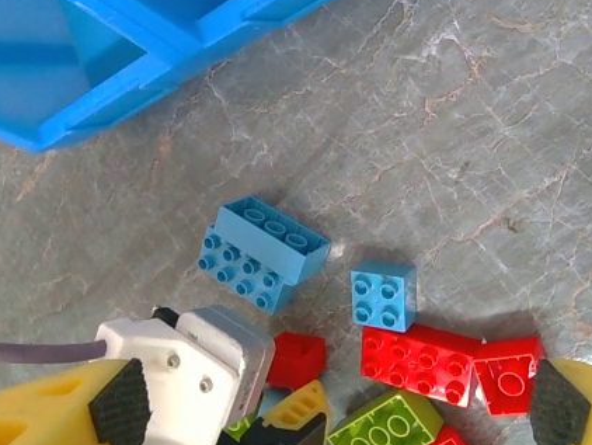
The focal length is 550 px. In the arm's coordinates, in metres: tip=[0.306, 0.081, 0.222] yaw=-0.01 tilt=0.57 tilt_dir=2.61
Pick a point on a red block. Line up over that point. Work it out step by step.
Red block: pixel (428, 362)
Spot straight below the gripper: (541, 181)
Offset right in the image ≈ -0.048 m
Offset up in the image ≈ -0.101 m
Image right, in the arm's axes = (cos(yaw), sin(yaw)) = (cos(-0.01), sin(-0.01)) = (1.000, -0.010)
Image up, in the arm's axes = (-sin(yaw), cos(yaw)) = (0.010, 1.000)
Move = offset right · image right + offset up · image up = -0.048 · (1.000, -0.010) + (-0.101) · (0.010, 1.000) = (-0.049, -0.101) m
New position = tip + move = (0.306, 0.081) + (-0.049, -0.101) = (0.257, -0.020) m
Distance to move = √((-0.049)² + (-0.101)²) = 0.112 m
Lined up already (within 0.02 m)? 0.112 ≥ 0.02, so no
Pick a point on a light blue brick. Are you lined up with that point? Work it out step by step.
Light blue brick: pixel (383, 289)
Spot straight below the gripper: (541, 181)
Offset right in the image ≈ -0.074 m
Offset up in the image ≈ -0.064 m
Image right, in the arm's axes = (cos(yaw), sin(yaw)) = (cos(-0.01), sin(-0.01)) = (1.000, -0.010)
Image up, in the arm's axes = (-sin(yaw), cos(yaw)) = (0.010, 1.000)
Move = offset right · image right + offset up · image up = -0.074 · (1.000, -0.010) + (-0.064) · (0.010, 1.000) = (-0.075, -0.063) m
New position = tip + move = (0.306, 0.081) + (-0.075, -0.063) = (0.231, 0.018) m
Distance to move = √((-0.075)² + (-0.063)²) = 0.098 m
Lined up (within 0.02 m)? 0.098 ≥ 0.02, so no
